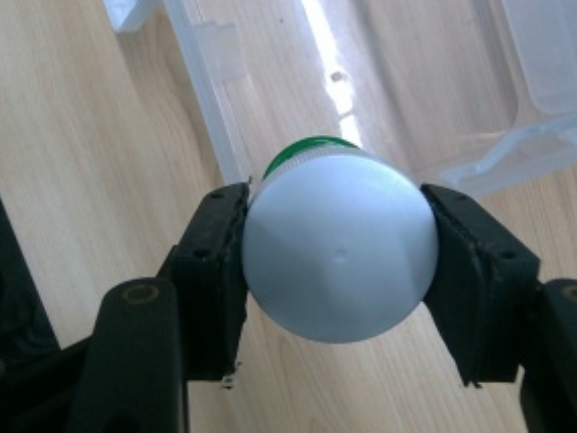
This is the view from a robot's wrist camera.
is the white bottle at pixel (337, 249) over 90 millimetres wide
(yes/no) no
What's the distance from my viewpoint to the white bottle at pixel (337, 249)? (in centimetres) It's 8.7 centimetres away.
